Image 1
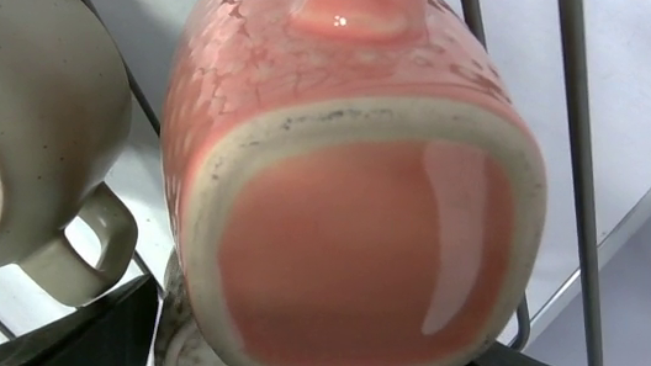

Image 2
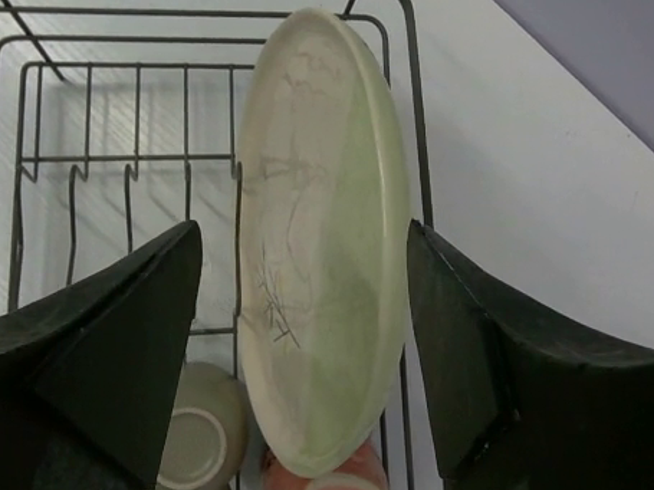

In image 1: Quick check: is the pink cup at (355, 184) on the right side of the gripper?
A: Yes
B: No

A: Yes

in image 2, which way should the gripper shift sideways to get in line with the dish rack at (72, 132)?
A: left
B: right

A: left

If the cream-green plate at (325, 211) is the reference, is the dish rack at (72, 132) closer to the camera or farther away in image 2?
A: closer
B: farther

B: farther

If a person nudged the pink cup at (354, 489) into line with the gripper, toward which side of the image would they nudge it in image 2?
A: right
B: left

B: left

